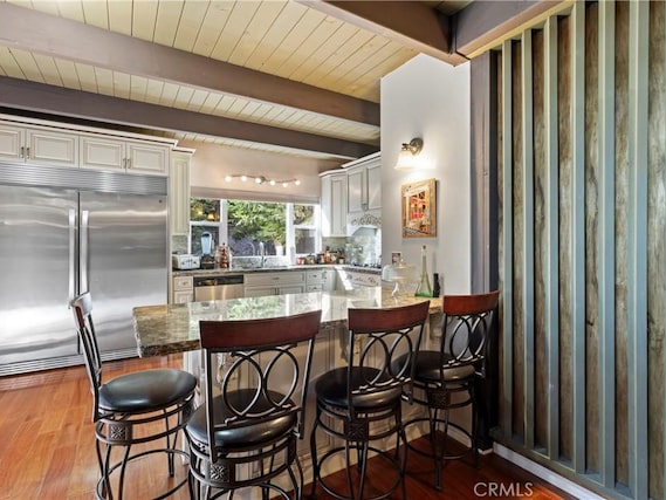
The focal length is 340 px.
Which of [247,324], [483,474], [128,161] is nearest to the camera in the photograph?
[247,324]

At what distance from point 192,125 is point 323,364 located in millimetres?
3185

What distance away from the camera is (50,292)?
134 inches

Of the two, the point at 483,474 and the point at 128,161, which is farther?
the point at 128,161

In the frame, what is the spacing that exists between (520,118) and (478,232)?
0.71 metres

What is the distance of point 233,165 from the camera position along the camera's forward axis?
16.6 feet

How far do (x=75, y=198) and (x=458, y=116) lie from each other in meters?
3.68

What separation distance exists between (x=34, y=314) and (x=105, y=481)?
8.50 ft

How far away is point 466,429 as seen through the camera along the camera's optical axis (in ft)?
7.35

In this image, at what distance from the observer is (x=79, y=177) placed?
3.51 m

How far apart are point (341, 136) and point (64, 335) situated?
12.9 ft

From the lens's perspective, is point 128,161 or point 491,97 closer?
point 491,97

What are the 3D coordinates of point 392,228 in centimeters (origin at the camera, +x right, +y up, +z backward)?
(52, 18, -294)

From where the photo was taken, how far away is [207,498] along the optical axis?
1385 mm

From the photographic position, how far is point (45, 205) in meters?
3.37

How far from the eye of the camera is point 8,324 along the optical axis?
327cm

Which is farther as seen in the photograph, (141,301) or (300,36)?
(141,301)

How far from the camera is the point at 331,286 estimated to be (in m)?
5.20

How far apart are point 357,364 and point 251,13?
90.4 inches

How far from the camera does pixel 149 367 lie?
356 cm

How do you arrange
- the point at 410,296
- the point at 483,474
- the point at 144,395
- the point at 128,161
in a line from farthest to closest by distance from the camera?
the point at 128,161
the point at 410,296
the point at 483,474
the point at 144,395

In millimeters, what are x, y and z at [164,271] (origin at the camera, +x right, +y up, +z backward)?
(-1901, -239, -3871)

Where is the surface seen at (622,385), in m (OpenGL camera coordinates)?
(1.37, -0.64, -1.60)
